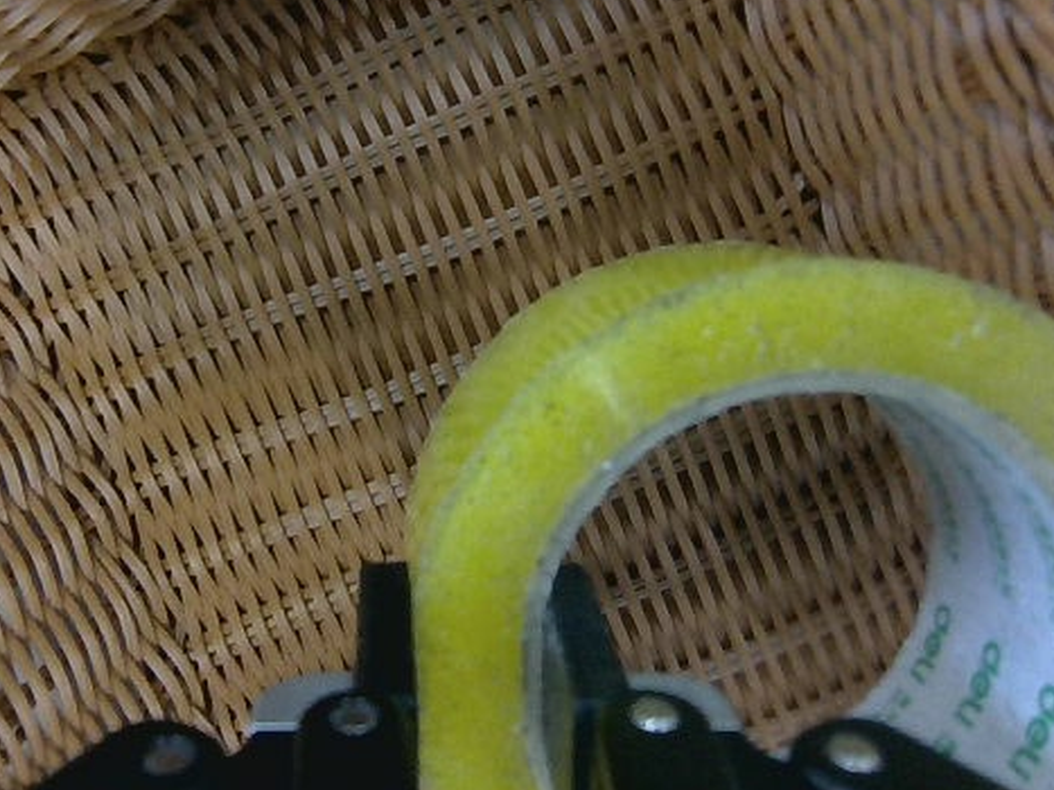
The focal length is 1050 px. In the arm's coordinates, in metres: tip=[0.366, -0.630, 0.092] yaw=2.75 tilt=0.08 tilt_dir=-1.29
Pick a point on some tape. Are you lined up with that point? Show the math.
Tape: at (637, 353)
Going straight down, the gripper lands at: (470, 632)
Offset right in the picture ~ 0.020 m
Offset up in the picture ~ 0.047 m
Picture right, in the arm's axes = (cos(yaw), sin(yaw)) = (cos(2.75), sin(2.75)) = (-0.924, 0.382)
Picture up, in the arm's axes = (-sin(yaw), cos(yaw)) = (-0.382, -0.924)
Move = offset right * picture right + offset up * picture up = 0.020 * (-0.924, 0.382) + 0.047 * (-0.382, -0.924) = (-0.036, -0.036) m
New position = tip + move = (0.366, -0.630) + (-0.036, -0.036) = (0.330, -0.666) m
Length of the move = sqrt((-0.036)**2 + (-0.036)**2) = 0.051 m
Lined up (within 0.02 m)? 0.051 >= 0.02, so no
